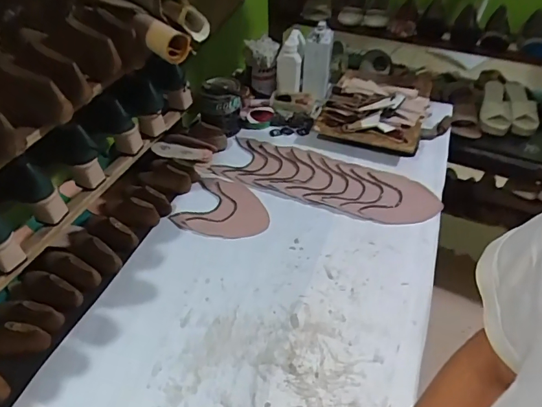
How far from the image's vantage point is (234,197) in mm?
985

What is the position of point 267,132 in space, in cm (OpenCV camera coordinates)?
(-1.0, -19.6, 117.1)

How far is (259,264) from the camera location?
2.806 ft

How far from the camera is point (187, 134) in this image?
1087 mm

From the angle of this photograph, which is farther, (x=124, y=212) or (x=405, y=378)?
(x=124, y=212)

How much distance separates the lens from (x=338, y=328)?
758 mm

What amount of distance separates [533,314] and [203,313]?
1.874 ft

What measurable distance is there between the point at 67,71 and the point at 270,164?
0.525 meters

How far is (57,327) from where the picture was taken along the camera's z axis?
2.406 ft

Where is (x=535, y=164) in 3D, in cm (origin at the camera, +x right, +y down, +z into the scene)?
(80.8, -11.8, 135.2)

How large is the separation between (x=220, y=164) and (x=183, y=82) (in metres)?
0.219

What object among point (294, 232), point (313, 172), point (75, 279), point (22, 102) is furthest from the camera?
point (313, 172)

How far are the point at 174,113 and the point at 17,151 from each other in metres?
0.500

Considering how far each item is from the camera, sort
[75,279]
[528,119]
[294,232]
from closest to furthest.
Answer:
[75,279]
[294,232]
[528,119]

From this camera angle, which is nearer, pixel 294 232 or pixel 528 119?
pixel 294 232

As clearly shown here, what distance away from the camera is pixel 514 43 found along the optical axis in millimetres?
1298

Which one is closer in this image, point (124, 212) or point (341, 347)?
point (341, 347)

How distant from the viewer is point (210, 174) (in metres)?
1.038

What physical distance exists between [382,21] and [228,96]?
638mm

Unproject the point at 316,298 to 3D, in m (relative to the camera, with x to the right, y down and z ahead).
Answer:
(0.085, 0.178, 0.801)

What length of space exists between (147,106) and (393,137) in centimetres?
60.9

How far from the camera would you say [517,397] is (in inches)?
11.43

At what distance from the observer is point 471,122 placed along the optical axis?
138.7 centimetres
